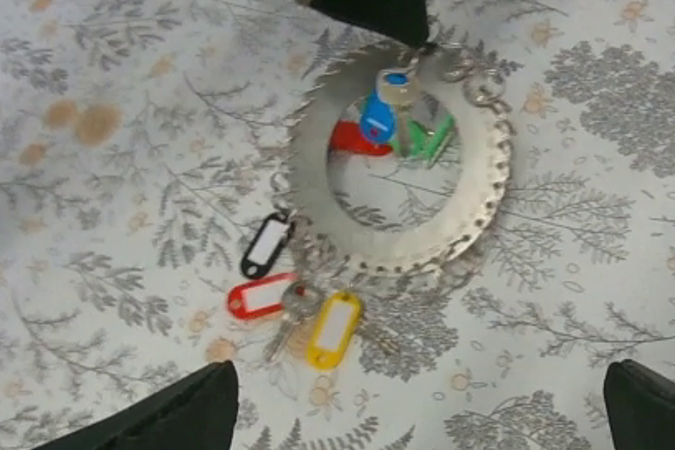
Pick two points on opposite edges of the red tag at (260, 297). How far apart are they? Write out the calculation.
True size ≈ 3.6 cm
Opposite edges: (229, 308), (286, 289)
Size in the image = √((286 − 229)² + (308 − 289)²) = 60 px
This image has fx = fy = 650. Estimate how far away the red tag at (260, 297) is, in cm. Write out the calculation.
Distance from the camera = focal length × true size / size in the image = 650 × 3.6 / 60 = 39.0 cm
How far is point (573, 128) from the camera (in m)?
0.405
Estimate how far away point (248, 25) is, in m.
0.504
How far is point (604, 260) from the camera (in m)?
0.366
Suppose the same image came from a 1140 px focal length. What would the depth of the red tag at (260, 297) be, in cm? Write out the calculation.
Distance from the camera = focal length × true size / size in the image = 1140 × 3.6 / 60 = 68.4 cm
